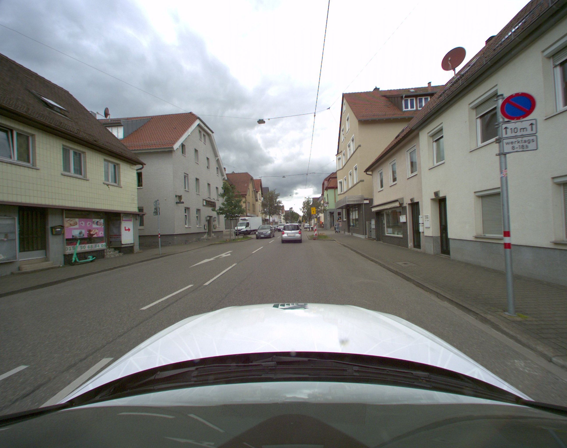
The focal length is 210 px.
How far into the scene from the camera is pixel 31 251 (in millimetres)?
8431

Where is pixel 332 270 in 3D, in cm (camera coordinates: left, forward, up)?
(-143, 677, -150)

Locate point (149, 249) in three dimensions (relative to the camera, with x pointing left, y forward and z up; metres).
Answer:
(9.64, 14.87, -1.85)

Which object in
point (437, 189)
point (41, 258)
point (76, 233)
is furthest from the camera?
point (76, 233)

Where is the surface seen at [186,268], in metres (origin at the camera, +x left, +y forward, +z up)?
(3.66, 7.73, -1.64)

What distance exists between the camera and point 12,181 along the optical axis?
7.81m

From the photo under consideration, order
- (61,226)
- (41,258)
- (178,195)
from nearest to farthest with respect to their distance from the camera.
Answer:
(41,258) < (61,226) < (178,195)

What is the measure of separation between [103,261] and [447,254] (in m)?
14.8

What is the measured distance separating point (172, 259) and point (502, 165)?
1242 centimetres

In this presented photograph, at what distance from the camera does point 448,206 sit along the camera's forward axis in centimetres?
726

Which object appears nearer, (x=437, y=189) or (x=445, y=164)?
(x=445, y=164)

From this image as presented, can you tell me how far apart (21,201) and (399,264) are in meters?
13.5

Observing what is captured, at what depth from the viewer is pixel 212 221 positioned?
25.2 m

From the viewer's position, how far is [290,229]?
16.3m

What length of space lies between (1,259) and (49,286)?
329 cm

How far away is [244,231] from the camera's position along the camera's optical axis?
33400 mm

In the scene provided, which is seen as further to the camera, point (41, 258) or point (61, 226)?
point (61, 226)

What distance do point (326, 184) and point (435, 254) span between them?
3590 cm

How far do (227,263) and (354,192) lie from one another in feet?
51.3

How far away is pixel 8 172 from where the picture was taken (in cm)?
771

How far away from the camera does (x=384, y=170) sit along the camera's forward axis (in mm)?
12994

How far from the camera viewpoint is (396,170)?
37.2 ft

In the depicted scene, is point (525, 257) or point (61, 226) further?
point (61, 226)
